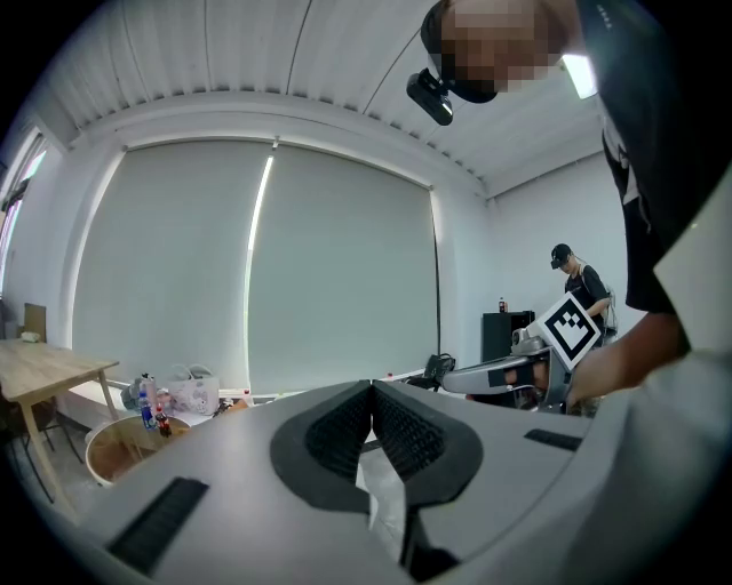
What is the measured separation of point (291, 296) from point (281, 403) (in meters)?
1.178

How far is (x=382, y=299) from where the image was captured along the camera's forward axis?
145.6 cm

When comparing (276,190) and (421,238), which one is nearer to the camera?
(276,190)

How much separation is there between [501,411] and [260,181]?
1.698m

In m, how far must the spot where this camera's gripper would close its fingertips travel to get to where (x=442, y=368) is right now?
1.603

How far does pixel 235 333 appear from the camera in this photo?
100.2cm

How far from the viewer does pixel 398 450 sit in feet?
0.244

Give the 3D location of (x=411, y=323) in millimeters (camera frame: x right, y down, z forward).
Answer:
(376, 267, 1571)

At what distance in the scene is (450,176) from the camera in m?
1.761

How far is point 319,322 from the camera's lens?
3.970 feet

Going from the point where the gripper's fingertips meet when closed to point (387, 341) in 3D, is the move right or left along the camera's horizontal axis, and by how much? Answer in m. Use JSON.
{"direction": "right", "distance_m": 0.132}

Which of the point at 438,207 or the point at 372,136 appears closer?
the point at 372,136

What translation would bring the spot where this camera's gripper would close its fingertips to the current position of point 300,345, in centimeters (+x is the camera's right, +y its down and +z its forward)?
(-49.7, 29.8, 102.3)

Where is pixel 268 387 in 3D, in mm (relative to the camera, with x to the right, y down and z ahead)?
(-697, 633, 1001)

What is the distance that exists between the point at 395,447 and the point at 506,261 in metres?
2.656

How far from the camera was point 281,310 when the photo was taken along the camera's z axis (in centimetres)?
110.1

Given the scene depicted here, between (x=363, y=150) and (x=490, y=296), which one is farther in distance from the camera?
(x=490, y=296)

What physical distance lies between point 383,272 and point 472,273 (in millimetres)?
1021

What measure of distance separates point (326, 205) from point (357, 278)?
2.165 feet

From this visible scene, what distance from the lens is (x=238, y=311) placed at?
40.23 inches

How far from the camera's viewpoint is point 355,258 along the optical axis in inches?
54.15

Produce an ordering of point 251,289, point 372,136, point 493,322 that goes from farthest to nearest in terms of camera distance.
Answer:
1. point 493,322
2. point 372,136
3. point 251,289

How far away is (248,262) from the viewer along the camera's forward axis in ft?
3.426

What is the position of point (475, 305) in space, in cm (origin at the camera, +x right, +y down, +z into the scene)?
(111.2, 11.1, 168.4)

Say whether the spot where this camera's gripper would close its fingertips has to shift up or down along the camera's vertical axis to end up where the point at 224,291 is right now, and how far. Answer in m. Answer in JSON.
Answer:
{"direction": "up", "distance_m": 0.076}

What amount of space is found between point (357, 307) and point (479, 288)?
1393 millimetres

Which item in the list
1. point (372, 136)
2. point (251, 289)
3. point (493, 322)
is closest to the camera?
point (251, 289)
